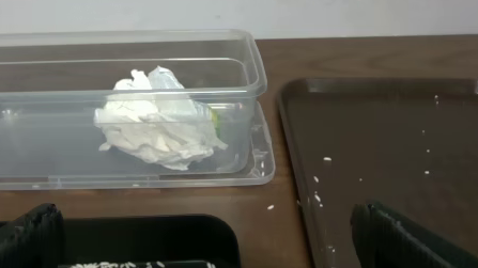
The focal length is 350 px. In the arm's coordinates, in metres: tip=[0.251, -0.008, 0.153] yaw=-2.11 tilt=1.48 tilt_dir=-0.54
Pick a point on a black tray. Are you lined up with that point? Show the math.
Black tray: pixel (189, 240)
Going straight down, the gripper lands: below the image
Gap right in the image: about -0.011 m
Gap up in the image: about 0.096 m
Image right, in the arm's axes = (cos(yaw), sin(yaw)) = (cos(-2.11), sin(-2.11)) = (-0.513, -0.858)
Image up, in the arm's axes = (-sin(yaw), cos(yaw)) = (0.858, -0.513)
Move = gap right * image right + gap up * image up = -0.011 * (-0.513, -0.858) + 0.096 * (0.858, -0.513) = (0.088, -0.040) m
Goal = tip + move = (0.251, -0.008) + (0.088, -0.040) = (0.339, -0.048) m
Length of the move = sqrt(0.088^2 + (-0.040)^2) = 0.097 m
Lined up (within 0.02 m)? 0.097 >= 0.02, so no
